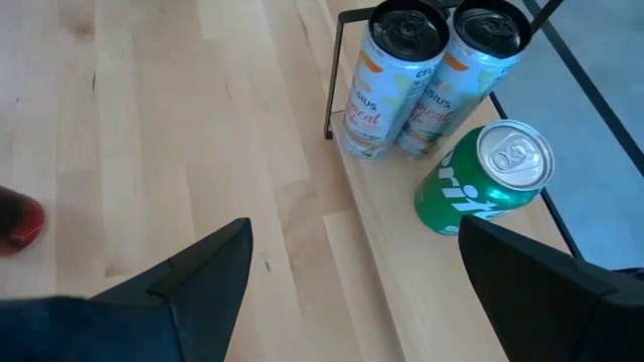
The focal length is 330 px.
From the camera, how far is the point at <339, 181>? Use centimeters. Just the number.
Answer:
38.6
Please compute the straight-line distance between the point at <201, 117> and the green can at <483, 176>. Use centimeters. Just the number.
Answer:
32.5
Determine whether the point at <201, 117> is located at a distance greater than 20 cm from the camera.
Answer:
yes
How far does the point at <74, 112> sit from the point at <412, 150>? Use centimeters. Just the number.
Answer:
40.2
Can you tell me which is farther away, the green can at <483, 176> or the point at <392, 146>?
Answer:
point at <392, 146>
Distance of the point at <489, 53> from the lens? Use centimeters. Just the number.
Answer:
21.3
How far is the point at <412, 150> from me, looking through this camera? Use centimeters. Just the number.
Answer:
33.9
